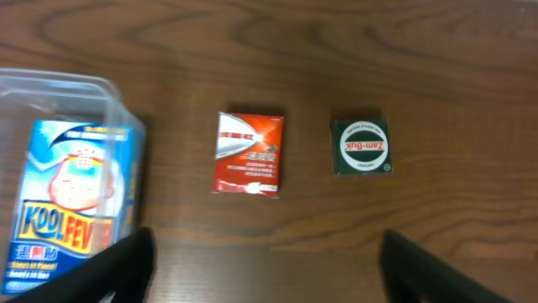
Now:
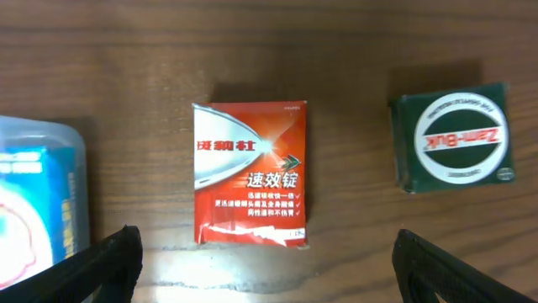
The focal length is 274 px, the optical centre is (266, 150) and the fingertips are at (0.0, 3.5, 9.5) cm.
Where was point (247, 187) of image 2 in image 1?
[247, 159]
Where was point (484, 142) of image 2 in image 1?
[376, 149]
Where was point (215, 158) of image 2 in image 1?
[230, 142]
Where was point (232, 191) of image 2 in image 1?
[238, 161]
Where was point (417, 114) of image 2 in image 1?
[342, 130]
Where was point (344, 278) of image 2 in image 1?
[299, 230]
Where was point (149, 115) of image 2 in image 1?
[188, 118]
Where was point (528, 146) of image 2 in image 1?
[405, 158]
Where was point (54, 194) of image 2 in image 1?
[130, 156]
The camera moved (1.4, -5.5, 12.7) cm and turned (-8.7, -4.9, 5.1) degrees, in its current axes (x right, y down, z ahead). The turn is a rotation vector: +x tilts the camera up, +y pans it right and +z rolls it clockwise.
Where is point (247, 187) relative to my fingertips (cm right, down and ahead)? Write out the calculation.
Same point in image 1: (247, 159)
Lens distortion: small
Corrected for the turn = (247, 159) rotated by (8.7, 4.9, -5.1) degrees = (269, 118)
Parallax in y = 118 - 187 = -69 px
Pixels from centre = 118 - 150 = -32 px
Depth = (focal length × move down - pixels from centre × move ahead) / parallax = (274 × (-5.5) - (-32) × 12.7) / (-69) = (-1507 - (-406.4)) / (-69) = -1100.6 / (-69) = 16.0 cm
Right of the camera = (x - centre x) × depth / focal length = (247 - 266) × 16.0 / 274 = -1.1 cm
Down from the camera = (y - centre y) × depth / focal length = (187 - 150) × 16.0 / 274 = 2.2 cm
From the fingertips = (right, down, depth) - fingertips = (-1.1, 2.2, 16.0) - (0.0, 3.5, 9.5) = (-1.1, -1.3, 6.5) cm
Between the fingers? no
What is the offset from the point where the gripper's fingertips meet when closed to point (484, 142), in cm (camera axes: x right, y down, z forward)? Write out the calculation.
Same point in image 1: (376, 149)
Lens distortion: small
Corrected for the turn = (376, 149) rotated by (8.7, 4.9, -5.1) degrees = (404, 95)
Parallax in x = 404 - 484 = -80 px
Pixels from centre = 404 - 266 = 138 px
Depth = (focal length × move right - pixels from centre × move ahead) / parallax = (274 × 1.4 - 138 × 12.7) / (-80) = (383.6 - 1752.6) / (-80) = -1369 / (-80) = 17.1 cm
Right of the camera ≈ 13.8 cm
Down from the camera ≈ -0.5 cm
From the fingertips = (right, down, depth) - fingertips = (13.8, -0.5, 17.1) - (0.0, 3.5, 9.5) = (13.8, -4.0, 7.6) cm
Between the fingers? no
